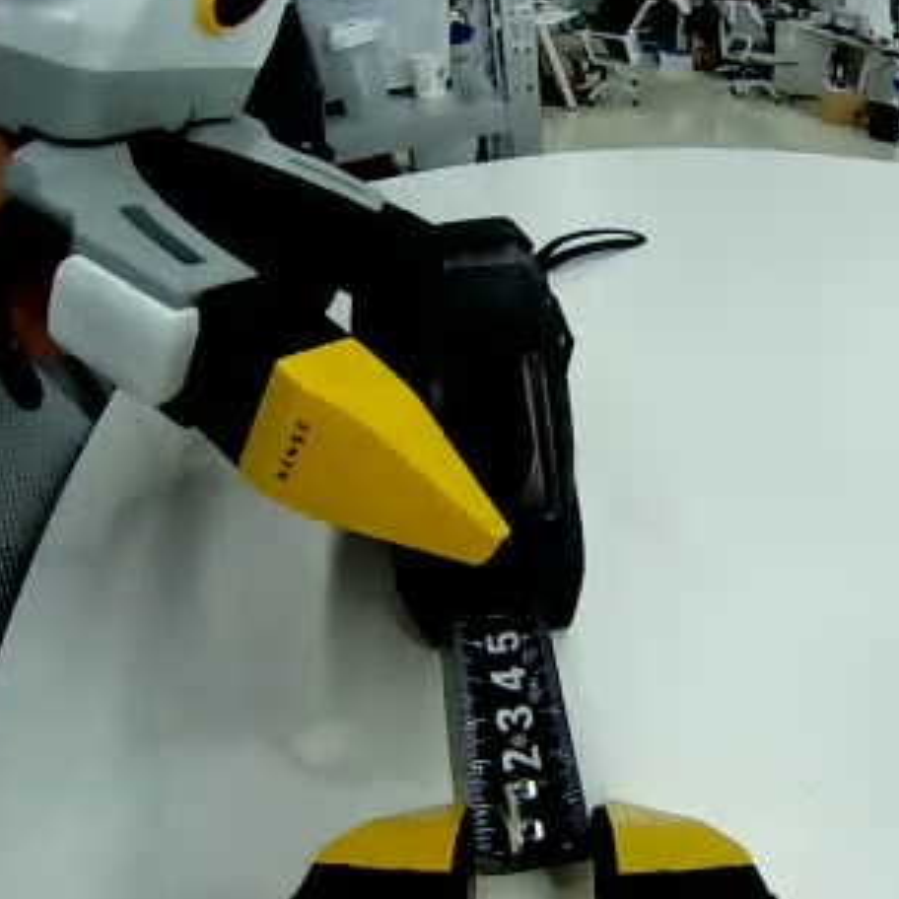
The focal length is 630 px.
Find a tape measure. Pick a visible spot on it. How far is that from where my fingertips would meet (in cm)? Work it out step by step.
Where the fingertips would meet: pixel (531, 798), depth: about 12.5 cm
Tape measure: pixel (507, 717), depth: about 12.7 cm
Ahead = object depth - fingertip depth = 12.7 - 12.5 = 0.2 cm
Right of the fingertips: about -0.5 cm
Down from the fingertips: about -1.9 cm
Straight-line distance = sqrt(ahead^2 + right^2 + down^2) = sqrt(0.2^2 + (-0.5)^2 + (-1.9)^2) = 2.0 cm
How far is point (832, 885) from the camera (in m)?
0.106
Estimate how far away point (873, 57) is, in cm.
325.2
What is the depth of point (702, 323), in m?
0.253
